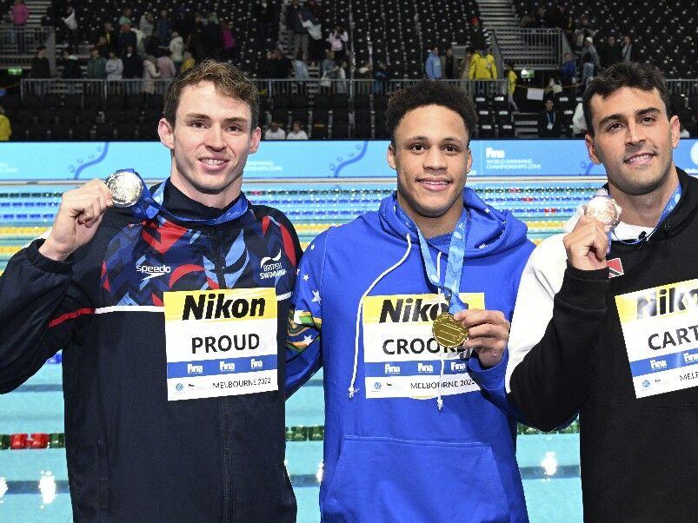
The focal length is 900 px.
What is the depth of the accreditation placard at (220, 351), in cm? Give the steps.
Edges: (165, 345), (278, 345)
Real span ≈ 27.8 cm
Span in the image = 278 − 165 = 113 px
Depth = focal length × real span / span in the image = 900 × 27.8 / 113 = 221.4 cm
